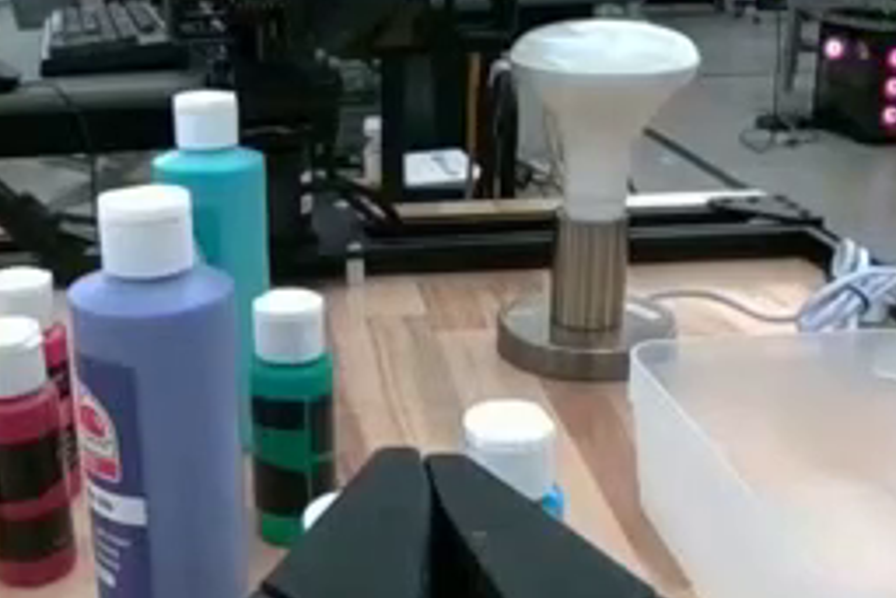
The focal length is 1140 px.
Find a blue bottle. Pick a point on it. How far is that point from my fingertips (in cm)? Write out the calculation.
Where the fingertips would meet: pixel (434, 500), depth ≈ 10.9 cm
Blue bottle: pixel (152, 302), depth ≈ 32.5 cm
Forward = object depth - fingertip depth = 32.5 - 10.9 = 21.6 cm
Right of the fingertips ≈ -5.9 cm
Down from the fingertips ≈ -2.0 cm
Straight-line distance = √(forward² + right² + down²) = √(21.6² + (-5.9)² + (-2.0)²) = 22.5 cm
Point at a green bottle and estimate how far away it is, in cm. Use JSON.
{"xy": [292, 372], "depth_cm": 43.1}
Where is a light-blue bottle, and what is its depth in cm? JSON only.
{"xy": [215, 169], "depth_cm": 48.2}
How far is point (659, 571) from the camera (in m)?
0.432
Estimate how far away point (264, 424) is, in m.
0.439
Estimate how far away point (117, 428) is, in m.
0.336
